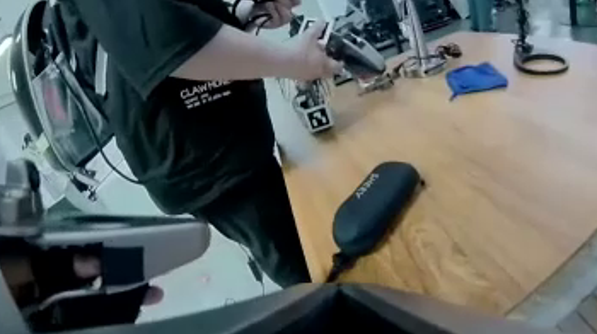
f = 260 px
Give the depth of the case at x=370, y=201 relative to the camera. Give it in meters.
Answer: 0.331 m
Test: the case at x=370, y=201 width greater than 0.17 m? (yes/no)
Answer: no
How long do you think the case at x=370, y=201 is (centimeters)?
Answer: 17.1 cm
